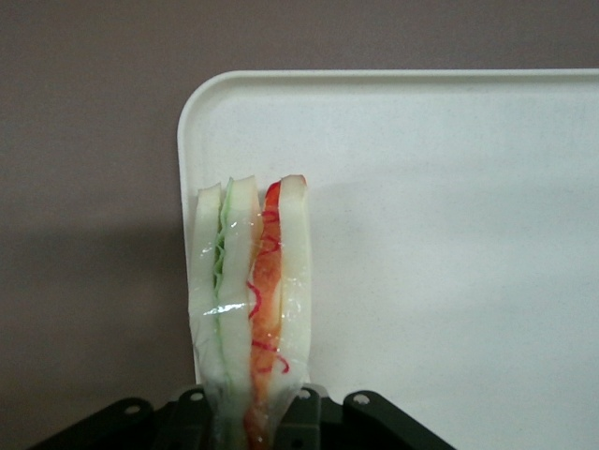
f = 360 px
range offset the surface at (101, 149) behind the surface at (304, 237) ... 5.5 cm
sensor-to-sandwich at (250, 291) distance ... 13.2 cm
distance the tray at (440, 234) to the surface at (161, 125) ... 17.4 cm
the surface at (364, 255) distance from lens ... 21.7 cm
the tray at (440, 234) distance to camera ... 22.0 cm
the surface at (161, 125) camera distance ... 20.2 cm
